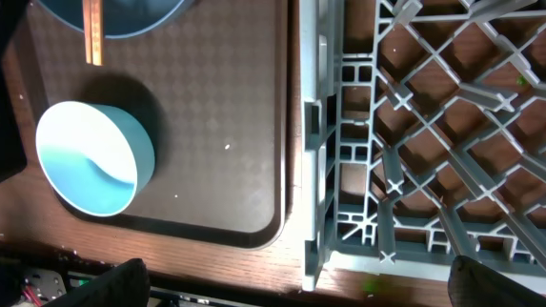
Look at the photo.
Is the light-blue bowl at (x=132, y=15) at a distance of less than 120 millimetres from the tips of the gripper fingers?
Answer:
No
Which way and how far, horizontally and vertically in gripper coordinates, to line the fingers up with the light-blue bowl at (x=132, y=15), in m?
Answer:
Left 0.148 metres and up 0.083 metres
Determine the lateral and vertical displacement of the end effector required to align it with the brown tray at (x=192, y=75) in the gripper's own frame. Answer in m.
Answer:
Left 0.098 metres and up 0.030 metres
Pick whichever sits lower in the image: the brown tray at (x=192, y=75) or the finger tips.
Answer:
The finger tips
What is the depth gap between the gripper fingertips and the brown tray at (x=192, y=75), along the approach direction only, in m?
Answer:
0.237 metres
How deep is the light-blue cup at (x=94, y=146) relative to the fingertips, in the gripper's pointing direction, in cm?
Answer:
25.5 centimetres
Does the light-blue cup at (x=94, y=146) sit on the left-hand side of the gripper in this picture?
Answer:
Yes
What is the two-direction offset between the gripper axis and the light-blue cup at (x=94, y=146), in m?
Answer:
Left 0.226 metres and down 0.049 metres
